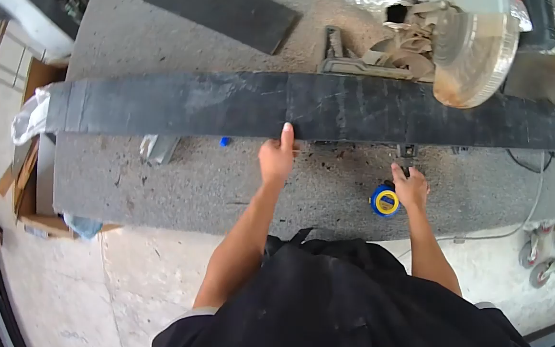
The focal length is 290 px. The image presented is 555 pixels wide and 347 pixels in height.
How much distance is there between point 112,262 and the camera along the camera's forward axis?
1.499 m

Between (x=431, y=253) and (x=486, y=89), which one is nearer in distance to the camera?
(x=486, y=89)

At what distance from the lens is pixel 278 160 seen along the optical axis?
1.911ft

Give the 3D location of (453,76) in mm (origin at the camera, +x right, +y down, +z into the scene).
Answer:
(286, -156, 400)

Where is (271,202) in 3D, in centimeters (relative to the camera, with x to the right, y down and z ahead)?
(-1.1, 5.3, 54.8)

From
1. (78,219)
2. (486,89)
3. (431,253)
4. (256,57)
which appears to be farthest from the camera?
(78,219)

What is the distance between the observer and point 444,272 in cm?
46.8

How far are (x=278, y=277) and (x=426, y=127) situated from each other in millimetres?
478

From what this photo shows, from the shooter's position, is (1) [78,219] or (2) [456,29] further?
(1) [78,219]

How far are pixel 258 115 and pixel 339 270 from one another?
0.382 meters

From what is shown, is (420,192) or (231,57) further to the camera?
(231,57)

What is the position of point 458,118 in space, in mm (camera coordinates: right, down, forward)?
(438, -128, 607)

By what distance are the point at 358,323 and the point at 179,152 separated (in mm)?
609

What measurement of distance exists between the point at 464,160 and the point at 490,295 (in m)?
1.391

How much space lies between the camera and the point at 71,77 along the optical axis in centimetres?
75.1

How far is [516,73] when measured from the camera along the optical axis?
2.396 feet

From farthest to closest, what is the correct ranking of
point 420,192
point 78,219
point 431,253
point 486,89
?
point 78,219
point 420,192
point 431,253
point 486,89

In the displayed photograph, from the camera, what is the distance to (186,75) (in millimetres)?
646

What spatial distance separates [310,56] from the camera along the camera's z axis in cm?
72.3

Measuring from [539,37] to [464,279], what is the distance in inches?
64.18

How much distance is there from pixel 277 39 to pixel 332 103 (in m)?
0.256

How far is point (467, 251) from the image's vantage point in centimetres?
143.7

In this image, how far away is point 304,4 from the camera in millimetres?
738
